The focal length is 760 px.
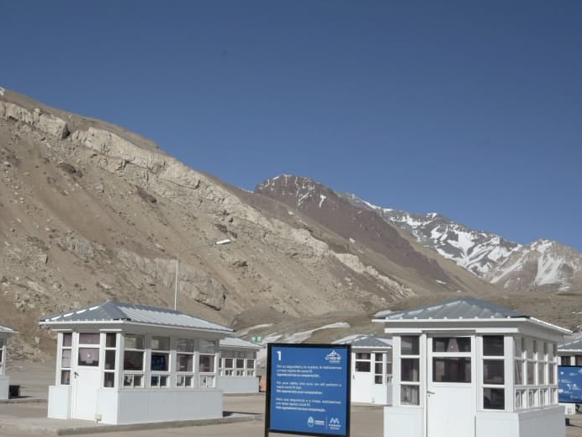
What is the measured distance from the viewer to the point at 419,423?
554 inches

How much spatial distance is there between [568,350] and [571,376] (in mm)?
4903

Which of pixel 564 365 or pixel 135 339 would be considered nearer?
pixel 135 339

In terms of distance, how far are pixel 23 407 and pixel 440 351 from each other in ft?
51.9

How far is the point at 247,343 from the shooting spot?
42165 millimetres

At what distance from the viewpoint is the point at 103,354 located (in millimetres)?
18837

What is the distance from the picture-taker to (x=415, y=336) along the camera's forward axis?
46.6 ft

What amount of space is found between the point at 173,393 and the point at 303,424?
1088 centimetres

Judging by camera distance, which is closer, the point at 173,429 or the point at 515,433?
the point at 515,433

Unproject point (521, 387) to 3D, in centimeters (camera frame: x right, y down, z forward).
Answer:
(409, 304, 1389)

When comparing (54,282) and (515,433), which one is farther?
(54,282)

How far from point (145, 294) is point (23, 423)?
60.9m

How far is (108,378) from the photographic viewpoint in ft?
62.0

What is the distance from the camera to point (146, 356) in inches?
774

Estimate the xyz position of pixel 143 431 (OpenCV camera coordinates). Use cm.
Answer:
(-376, 544, 1871)

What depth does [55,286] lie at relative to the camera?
67.3 metres

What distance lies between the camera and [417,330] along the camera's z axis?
14.0 metres

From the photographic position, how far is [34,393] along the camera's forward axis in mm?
30382

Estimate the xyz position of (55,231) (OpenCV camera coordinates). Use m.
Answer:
(-24.13, 1.25, 75.59)

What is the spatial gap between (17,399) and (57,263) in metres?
46.7

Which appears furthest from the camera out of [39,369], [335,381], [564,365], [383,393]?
[39,369]

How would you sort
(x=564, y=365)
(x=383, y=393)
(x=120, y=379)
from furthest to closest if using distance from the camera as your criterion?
(x=383, y=393), (x=564, y=365), (x=120, y=379)

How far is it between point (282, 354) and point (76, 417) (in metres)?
10.3
